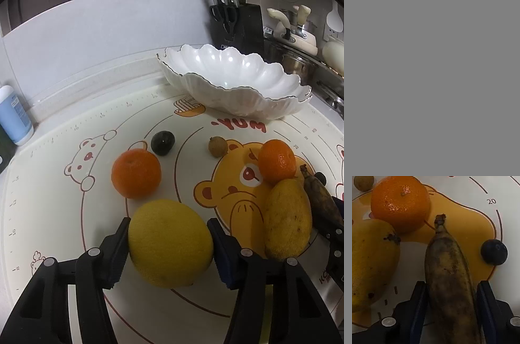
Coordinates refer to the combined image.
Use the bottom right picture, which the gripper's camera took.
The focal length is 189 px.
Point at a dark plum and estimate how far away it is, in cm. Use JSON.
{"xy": [493, 252], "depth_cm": 14.1}
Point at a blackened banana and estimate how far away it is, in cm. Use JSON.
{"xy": [452, 289], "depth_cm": 10.6}
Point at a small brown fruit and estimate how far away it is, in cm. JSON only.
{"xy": [363, 180], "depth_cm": 17.3}
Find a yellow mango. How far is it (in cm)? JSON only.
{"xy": [354, 268], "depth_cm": 10.0}
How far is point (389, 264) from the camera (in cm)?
11.2
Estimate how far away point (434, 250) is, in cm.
12.4
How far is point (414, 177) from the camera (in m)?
0.144
